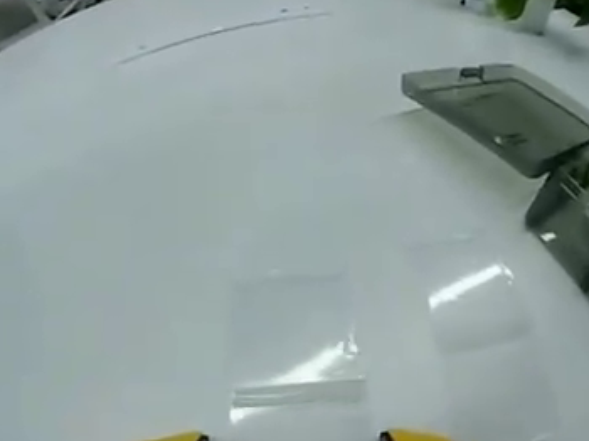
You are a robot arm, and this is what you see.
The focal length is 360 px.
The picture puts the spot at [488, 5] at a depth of 20.3 in.
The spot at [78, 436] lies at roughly 4.2 in from the camera.
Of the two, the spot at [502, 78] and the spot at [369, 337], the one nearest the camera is the spot at [369, 337].
